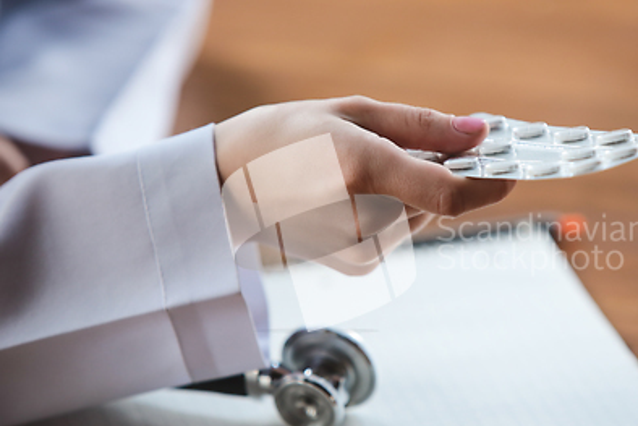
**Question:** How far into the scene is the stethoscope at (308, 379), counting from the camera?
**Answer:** 0.453 m.

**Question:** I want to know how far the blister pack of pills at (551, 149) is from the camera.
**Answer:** 0.413 m.

